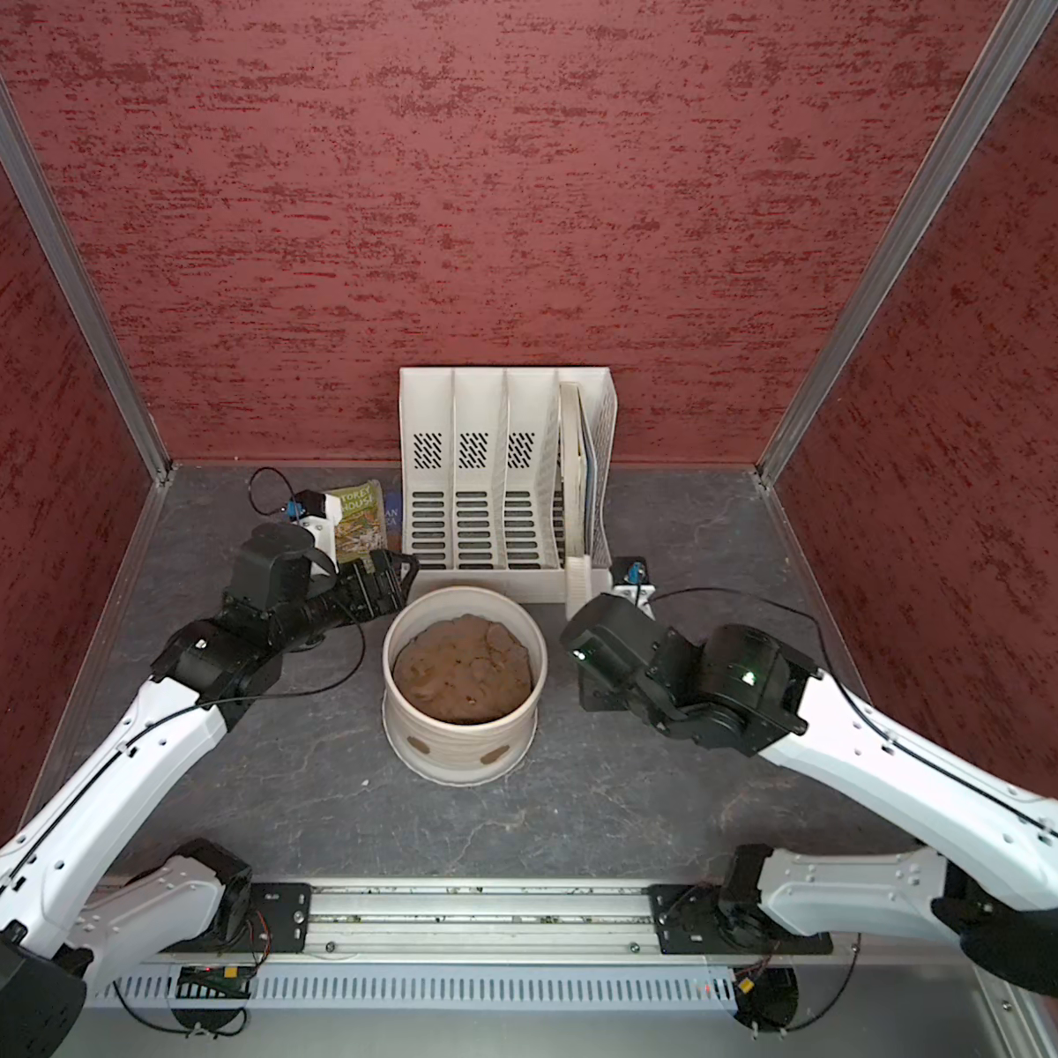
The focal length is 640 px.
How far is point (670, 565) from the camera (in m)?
1.101
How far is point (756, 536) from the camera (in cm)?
114.7
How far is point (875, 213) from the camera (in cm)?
90.3
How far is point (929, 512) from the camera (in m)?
0.876
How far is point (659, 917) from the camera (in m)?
0.755
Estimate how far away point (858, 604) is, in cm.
102.5
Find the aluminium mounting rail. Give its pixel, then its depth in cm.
(369, 926), 76.2 cm
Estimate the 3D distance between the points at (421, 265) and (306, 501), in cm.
47.9
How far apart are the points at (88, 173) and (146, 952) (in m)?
0.926
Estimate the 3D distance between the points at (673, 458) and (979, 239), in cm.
56.1
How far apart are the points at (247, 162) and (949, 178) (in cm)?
92.0
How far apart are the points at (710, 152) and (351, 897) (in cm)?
104.9
